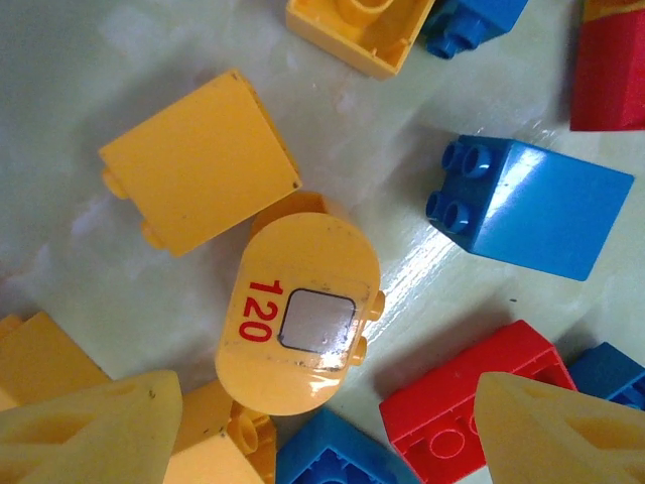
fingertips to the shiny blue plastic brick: 6.9 centimeters.
